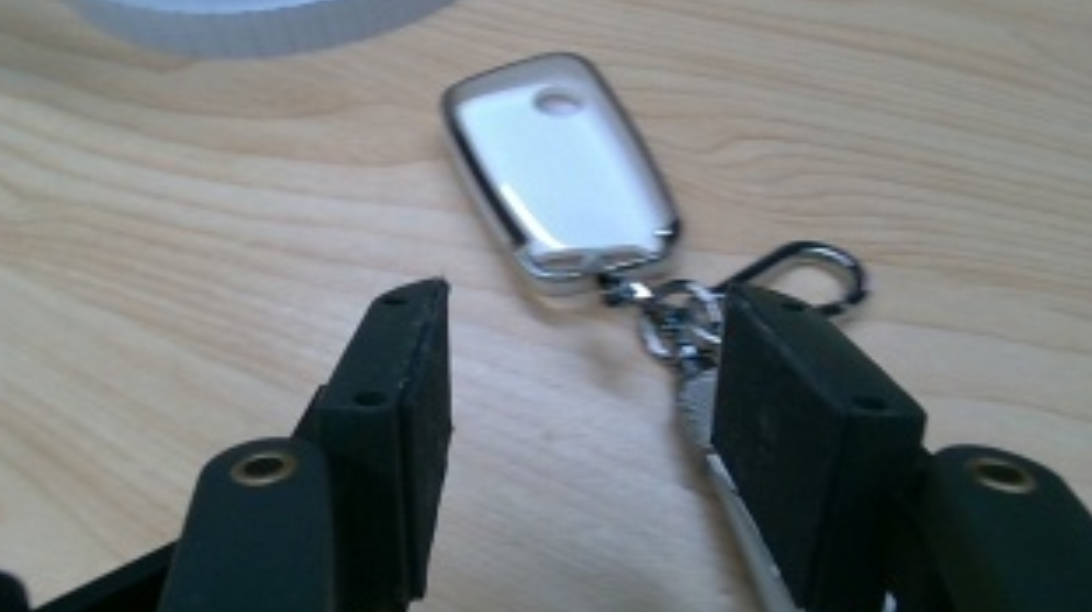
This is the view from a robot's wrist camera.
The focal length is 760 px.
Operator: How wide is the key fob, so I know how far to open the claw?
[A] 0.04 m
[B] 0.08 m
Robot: A
